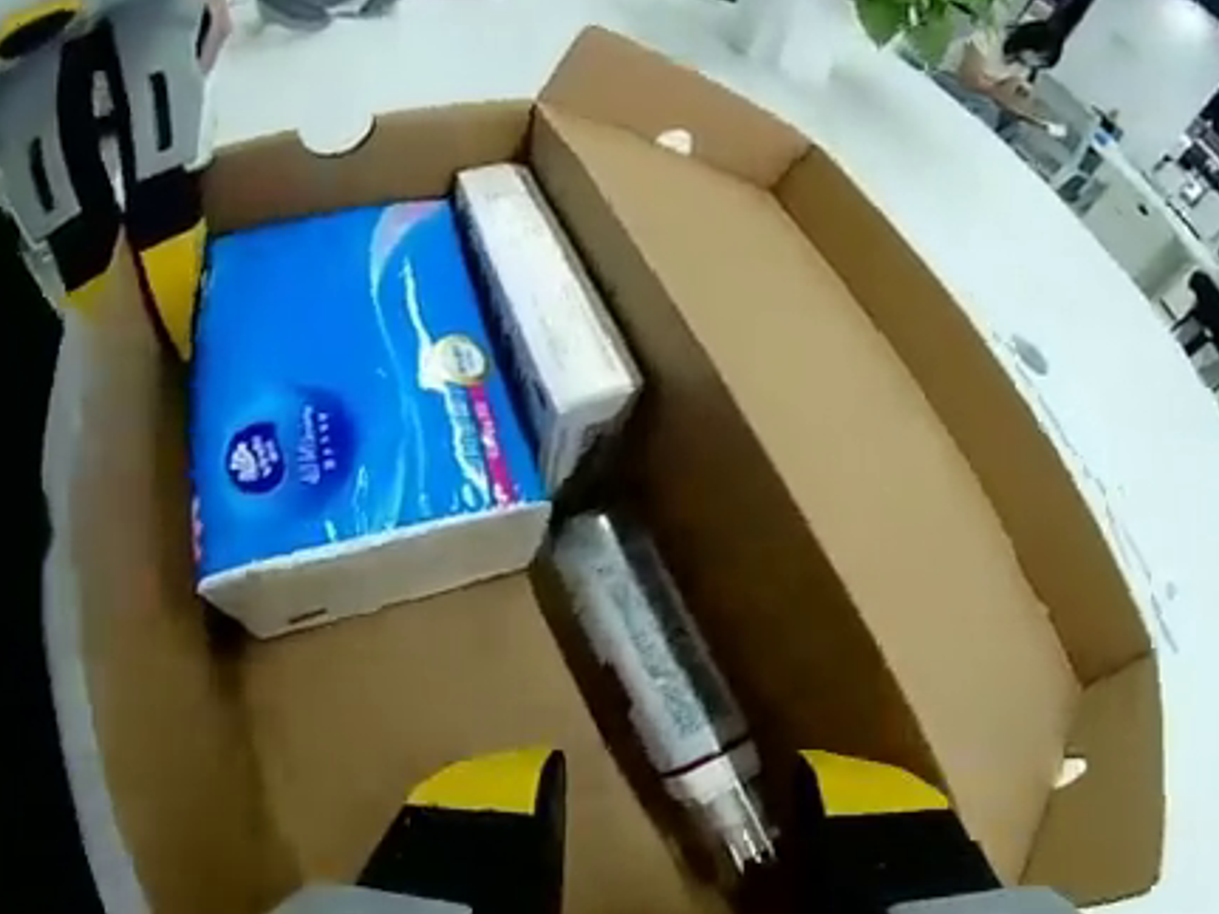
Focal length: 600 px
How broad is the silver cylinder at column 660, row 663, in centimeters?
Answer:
The true width of the silver cylinder at column 660, row 663 is 2.9 cm.
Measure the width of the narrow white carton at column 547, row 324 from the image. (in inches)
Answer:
The width across the narrow white carton at column 547, row 324 works out to 1.2 in.
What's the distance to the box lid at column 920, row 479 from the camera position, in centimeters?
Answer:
The distance from the camera to the box lid at column 920, row 479 is 18.5 cm.
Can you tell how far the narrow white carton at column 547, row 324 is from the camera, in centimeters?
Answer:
The narrow white carton at column 547, row 324 lies at roughly 16.7 cm from the camera.
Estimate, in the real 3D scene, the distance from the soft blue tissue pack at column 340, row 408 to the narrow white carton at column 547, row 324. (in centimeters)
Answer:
The segment joining the soft blue tissue pack at column 340, row 408 and the narrow white carton at column 547, row 324 has a length of 6.3 cm.
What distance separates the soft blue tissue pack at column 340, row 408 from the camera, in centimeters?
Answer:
From the lens, the soft blue tissue pack at column 340, row 408 is about 14.0 cm away.
